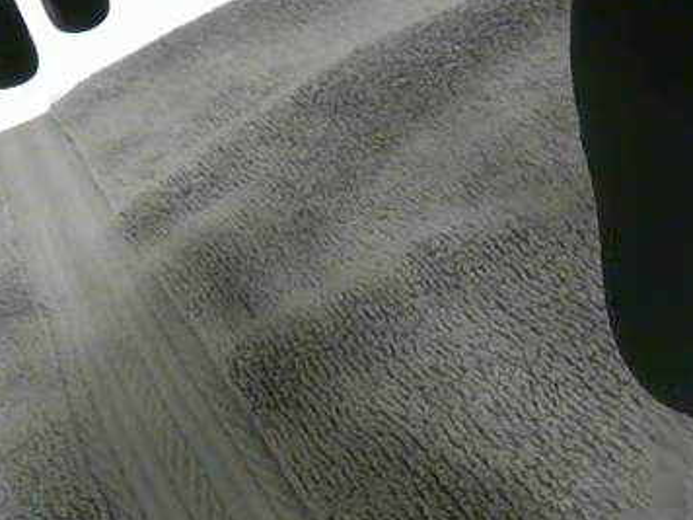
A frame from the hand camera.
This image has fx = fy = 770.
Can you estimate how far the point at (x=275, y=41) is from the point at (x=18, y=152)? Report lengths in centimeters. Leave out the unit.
13.1

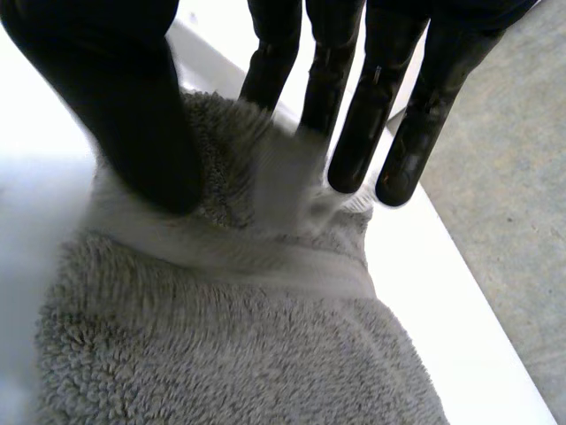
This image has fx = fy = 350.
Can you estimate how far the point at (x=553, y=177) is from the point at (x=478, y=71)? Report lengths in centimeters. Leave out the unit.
29.3

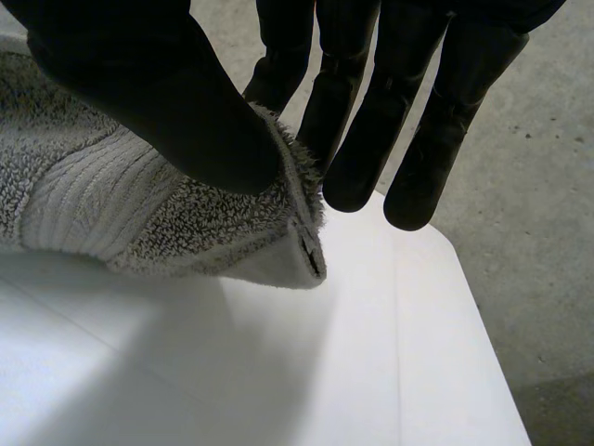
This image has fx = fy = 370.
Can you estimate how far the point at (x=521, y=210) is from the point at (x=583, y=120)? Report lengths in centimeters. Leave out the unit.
16.3

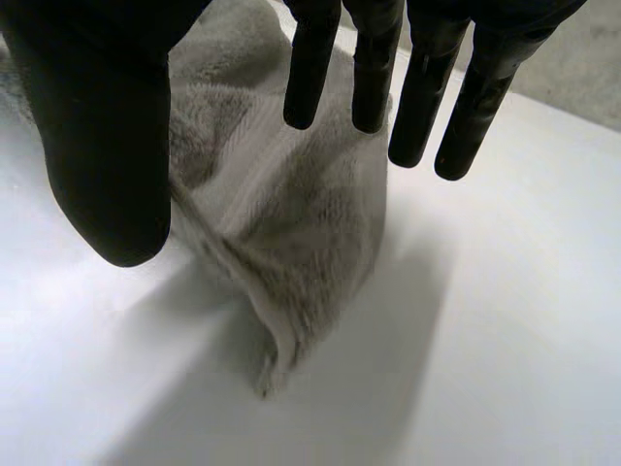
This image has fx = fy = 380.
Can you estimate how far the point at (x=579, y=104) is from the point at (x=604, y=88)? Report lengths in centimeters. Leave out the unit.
3.3

